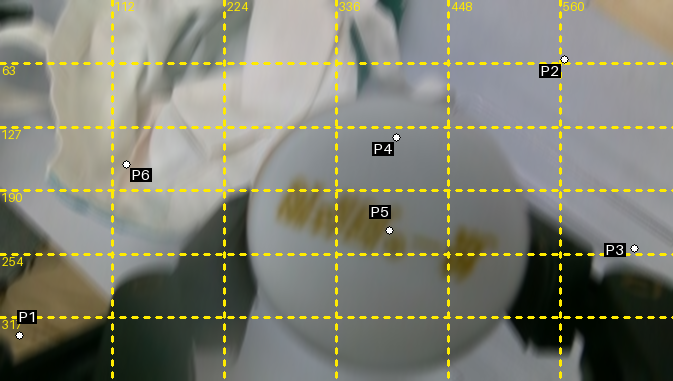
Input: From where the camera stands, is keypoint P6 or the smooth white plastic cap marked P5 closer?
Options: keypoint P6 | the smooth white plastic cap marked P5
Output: the smooth white plastic cap marked P5
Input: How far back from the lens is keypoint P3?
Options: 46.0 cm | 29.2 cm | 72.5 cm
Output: 29.2 cm
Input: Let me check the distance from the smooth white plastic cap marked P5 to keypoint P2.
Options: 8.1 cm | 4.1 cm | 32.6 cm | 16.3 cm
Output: 32.6 cm
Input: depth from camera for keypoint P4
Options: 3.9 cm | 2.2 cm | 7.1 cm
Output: 7.1 cm
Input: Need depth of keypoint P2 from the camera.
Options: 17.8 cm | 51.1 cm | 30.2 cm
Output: 30.2 cm
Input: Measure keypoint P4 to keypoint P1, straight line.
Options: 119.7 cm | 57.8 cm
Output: 57.8 cm
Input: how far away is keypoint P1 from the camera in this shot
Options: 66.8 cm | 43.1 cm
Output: 43.1 cm
